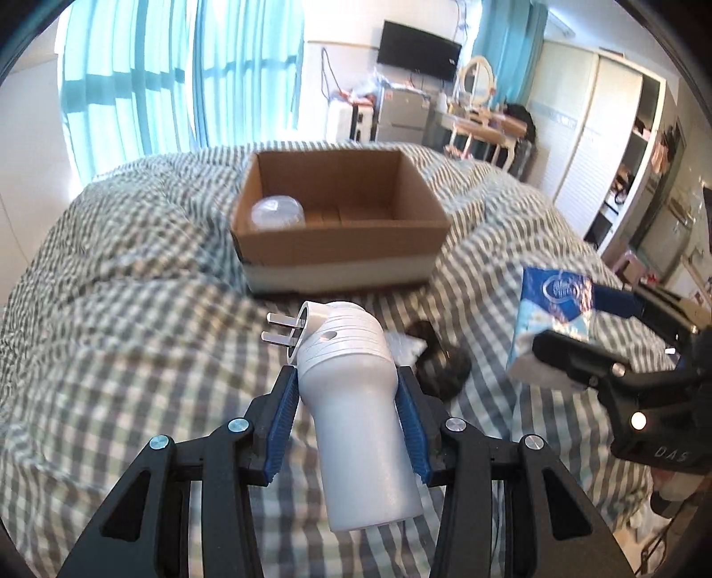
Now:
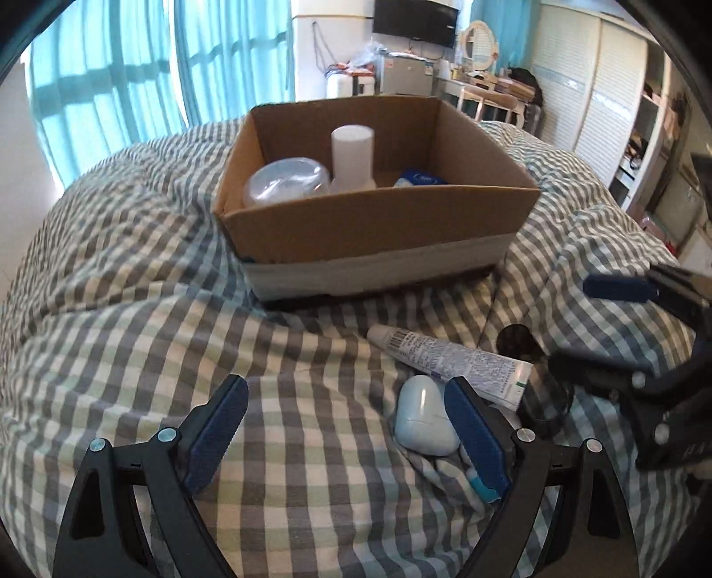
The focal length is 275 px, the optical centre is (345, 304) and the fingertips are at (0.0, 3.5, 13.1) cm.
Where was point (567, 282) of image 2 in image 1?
[481, 294]
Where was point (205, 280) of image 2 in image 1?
[216, 274]
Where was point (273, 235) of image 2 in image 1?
[264, 248]
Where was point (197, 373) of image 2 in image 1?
[210, 323]
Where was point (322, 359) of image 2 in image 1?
[287, 329]
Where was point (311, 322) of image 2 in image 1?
[283, 307]
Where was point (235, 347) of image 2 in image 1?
[233, 314]
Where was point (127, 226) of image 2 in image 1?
[160, 229]
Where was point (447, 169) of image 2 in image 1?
[400, 208]
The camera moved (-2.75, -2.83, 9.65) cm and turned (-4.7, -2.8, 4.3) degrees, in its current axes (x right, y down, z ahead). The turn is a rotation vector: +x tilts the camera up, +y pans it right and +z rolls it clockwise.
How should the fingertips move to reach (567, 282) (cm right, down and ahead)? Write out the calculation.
In image 1: (481, 294)
Lens distortion: too large to triangulate
Depth by eye ≈ 18.4 cm
Right of the camera ≈ 19.7 cm
Down from the camera ≈ -2.0 cm
Offset = (right, down, depth) - fingertips = (19.7, -2.0, 18.4) - (0.0, 3.5, 13.1) = (19.7, -5.5, 5.3) cm
Would the fingertips close on that exact spot? no
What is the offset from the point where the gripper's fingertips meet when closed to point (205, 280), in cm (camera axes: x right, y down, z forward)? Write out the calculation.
In image 1: (216, 274)
Lens distortion: too large to triangulate
Depth by eye ≈ 20.1 cm
Right of the camera ≈ -11.3 cm
Down from the camera ≈ -2.0 cm
Offset = (right, down, depth) - fingertips = (-11.3, -2.0, 20.1) - (0.0, 3.5, 13.1) = (-11.3, -5.5, 7.0) cm
Would the fingertips close on that exact spot? no
